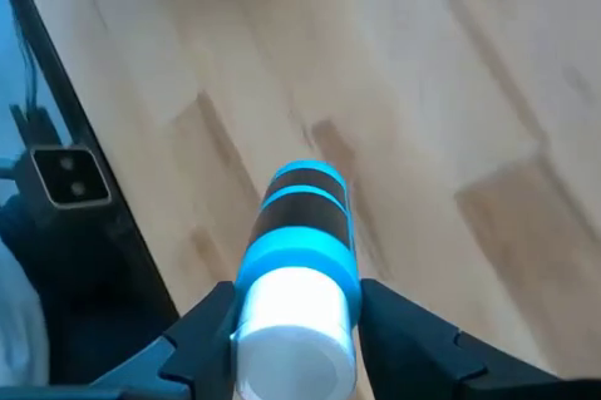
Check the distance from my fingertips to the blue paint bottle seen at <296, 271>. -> It's 1.7 cm.
